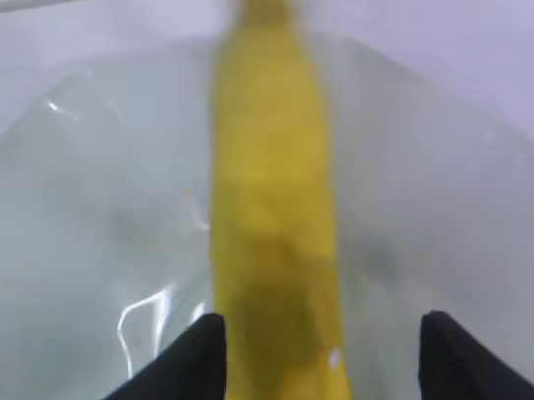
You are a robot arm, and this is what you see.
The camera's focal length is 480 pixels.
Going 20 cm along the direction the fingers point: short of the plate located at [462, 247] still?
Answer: Nope
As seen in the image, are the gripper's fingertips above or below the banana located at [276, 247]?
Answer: Below
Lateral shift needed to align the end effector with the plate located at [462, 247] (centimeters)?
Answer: Right 6 cm
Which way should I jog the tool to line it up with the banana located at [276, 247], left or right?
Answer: Left
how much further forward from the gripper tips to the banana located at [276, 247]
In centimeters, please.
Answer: 6 cm
